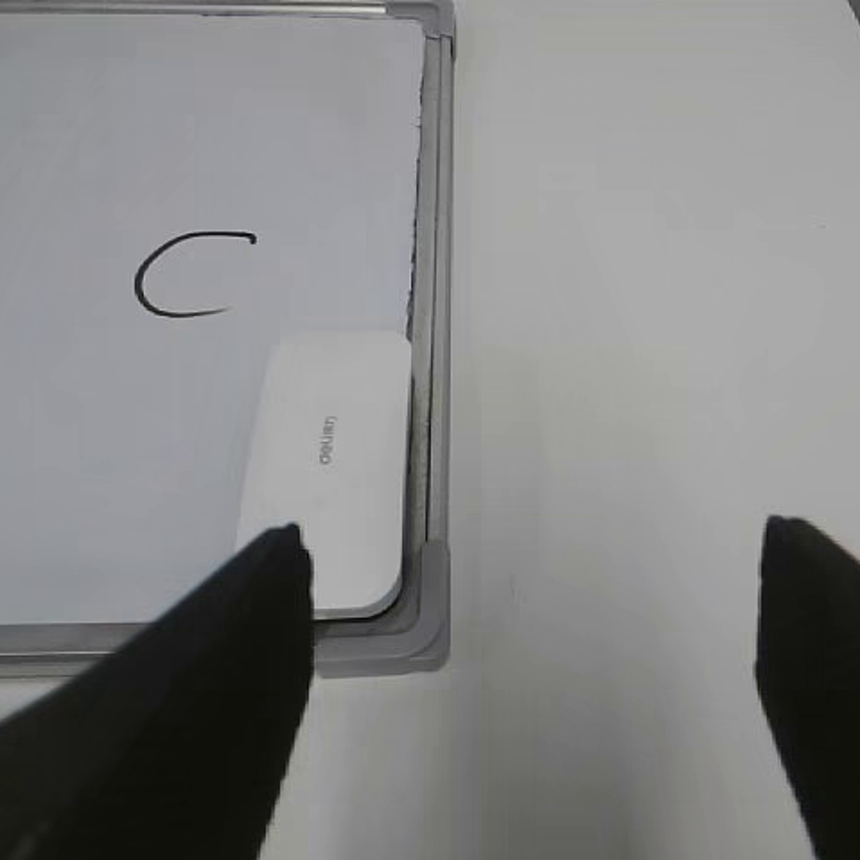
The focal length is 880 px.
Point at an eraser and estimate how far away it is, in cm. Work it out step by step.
Position in the image: (327, 467)
Endpoints: (247, 470), (405, 478)
Apparent span = √((405 - 247)² + (478 - 470)²) = 158 px
Real span ≈ 6.3 cm
Depth = focal length × real span / apparent span = 880 × 6.3 / 158 = 35.1 cm
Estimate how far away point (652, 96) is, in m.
0.56
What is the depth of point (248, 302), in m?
0.43
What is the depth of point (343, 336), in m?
0.40
